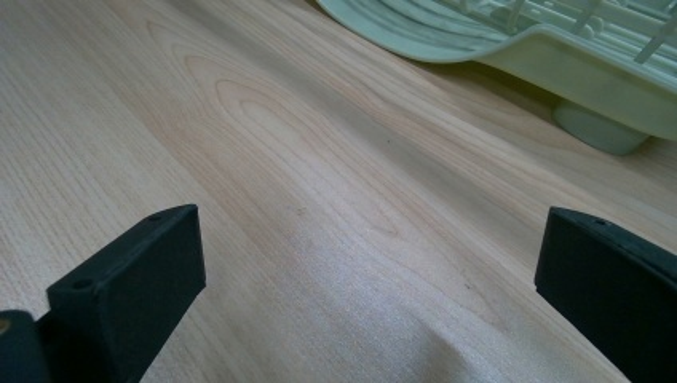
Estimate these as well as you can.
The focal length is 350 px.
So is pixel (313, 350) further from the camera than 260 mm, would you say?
No
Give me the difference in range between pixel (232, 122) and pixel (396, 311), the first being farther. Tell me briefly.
Something like 48 mm.
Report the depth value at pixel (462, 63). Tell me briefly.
Approximately 237 mm.
